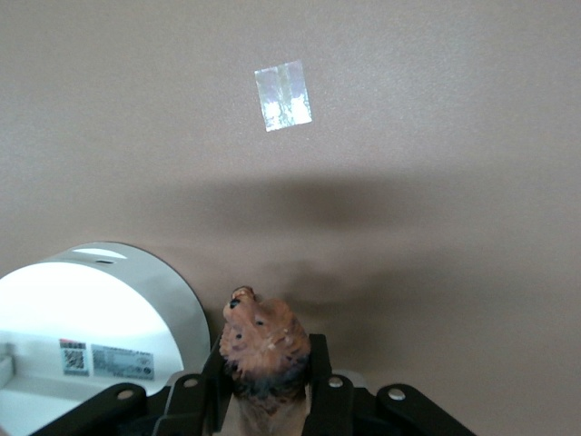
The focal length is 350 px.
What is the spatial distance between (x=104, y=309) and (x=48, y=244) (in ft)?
0.213

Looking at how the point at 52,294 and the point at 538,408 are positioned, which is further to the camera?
the point at 538,408

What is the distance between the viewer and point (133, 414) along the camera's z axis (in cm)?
10.5

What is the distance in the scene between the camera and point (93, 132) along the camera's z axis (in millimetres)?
187

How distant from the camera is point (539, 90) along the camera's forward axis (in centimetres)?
16.3

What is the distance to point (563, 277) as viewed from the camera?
17.9 centimetres

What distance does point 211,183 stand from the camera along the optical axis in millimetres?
186

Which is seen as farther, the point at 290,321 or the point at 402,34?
the point at 402,34

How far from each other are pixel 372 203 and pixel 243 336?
93mm

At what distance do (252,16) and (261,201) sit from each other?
0.294 ft

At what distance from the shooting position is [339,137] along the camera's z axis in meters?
0.176

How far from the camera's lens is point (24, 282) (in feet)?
0.567

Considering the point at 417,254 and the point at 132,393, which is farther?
the point at 417,254

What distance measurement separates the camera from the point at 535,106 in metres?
0.164

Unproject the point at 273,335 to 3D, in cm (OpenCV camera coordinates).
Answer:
(-0.7, 4.3, 13.2)

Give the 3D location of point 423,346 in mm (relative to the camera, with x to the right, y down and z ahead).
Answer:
(72, 69, 194)

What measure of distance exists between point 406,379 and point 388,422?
10.7 cm
